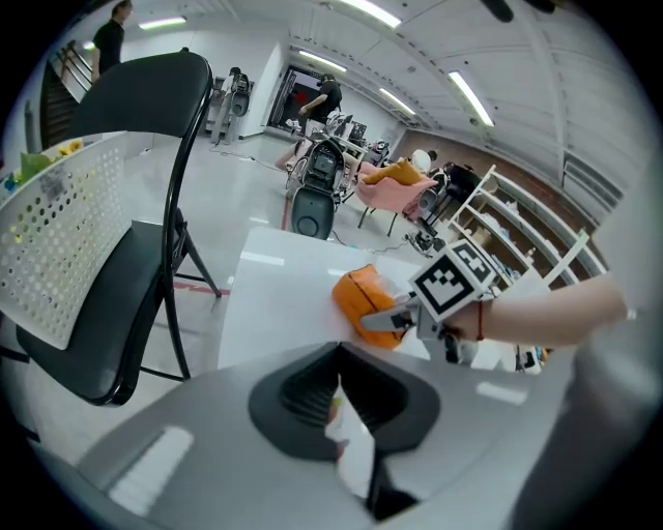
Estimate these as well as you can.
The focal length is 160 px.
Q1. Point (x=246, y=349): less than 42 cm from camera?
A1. yes

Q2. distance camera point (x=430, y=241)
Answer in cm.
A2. 218.8

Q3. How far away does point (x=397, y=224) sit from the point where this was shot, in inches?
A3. 97.8

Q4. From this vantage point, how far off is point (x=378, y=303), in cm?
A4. 24.8

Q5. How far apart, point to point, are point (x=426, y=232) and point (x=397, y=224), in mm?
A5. 1233

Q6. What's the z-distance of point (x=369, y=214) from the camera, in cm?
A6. 213.3

